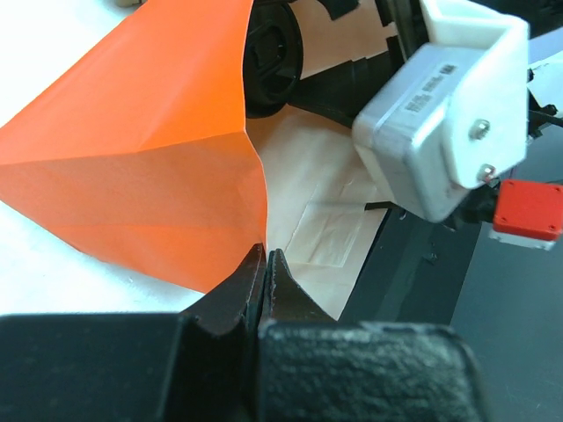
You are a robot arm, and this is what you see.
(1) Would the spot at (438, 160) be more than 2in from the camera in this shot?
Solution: yes
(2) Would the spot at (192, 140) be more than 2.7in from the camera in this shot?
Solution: yes
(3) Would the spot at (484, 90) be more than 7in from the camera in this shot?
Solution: no
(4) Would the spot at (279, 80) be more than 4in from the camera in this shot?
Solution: yes
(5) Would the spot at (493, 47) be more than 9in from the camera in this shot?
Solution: no
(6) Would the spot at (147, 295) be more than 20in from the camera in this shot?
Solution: no
